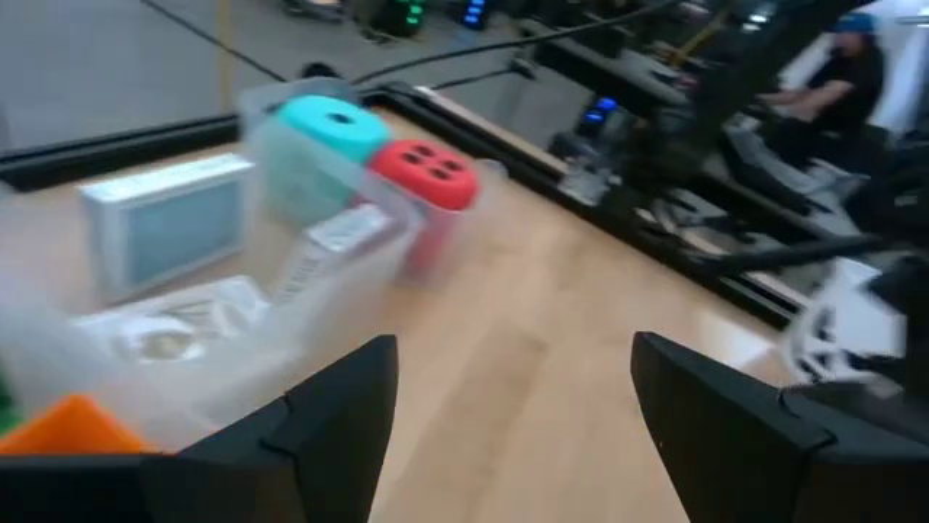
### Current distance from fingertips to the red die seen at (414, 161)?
280 millimeters.

